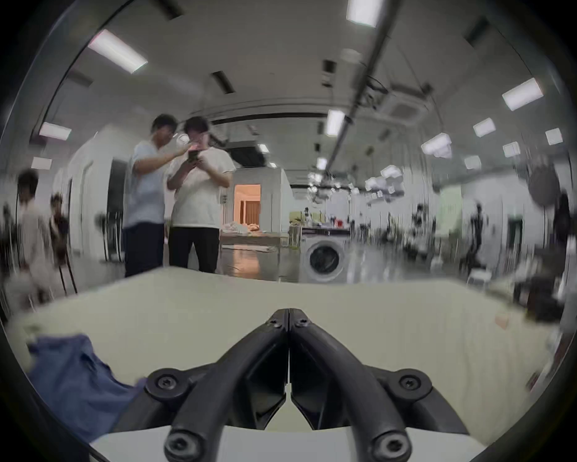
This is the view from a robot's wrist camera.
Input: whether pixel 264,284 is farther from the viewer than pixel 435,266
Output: No.
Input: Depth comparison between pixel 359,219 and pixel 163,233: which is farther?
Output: Pixel 359,219.
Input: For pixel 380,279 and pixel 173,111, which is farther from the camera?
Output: Pixel 173,111.
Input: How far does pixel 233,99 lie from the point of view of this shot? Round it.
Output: 16 feet.
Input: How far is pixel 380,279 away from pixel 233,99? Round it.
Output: 22 feet.
